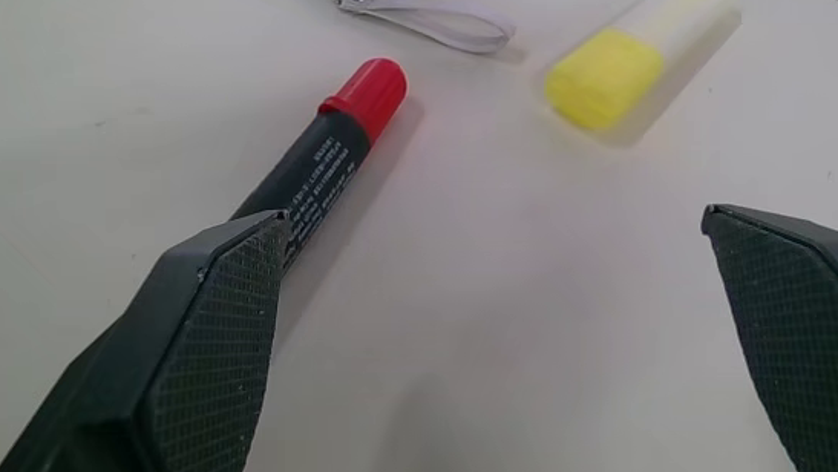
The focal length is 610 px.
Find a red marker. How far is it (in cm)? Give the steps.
Location: (307, 180)
Opposite edges: (302, 135), (353, 175)
Size in pixels = sqrt((353 - 302)**2 + (175 - 135)**2) = 65 px
True size ~ 1.6 cm
Depth = focal length * true size / size in pixels = 610 * 1.6 / 65 = 15.0 cm
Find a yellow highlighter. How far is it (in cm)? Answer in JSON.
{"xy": [604, 78], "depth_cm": 18.6}
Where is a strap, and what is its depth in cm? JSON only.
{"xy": [468, 26], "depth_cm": 22.1}
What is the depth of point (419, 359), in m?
0.137
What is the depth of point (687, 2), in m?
0.224
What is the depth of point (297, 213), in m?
0.144
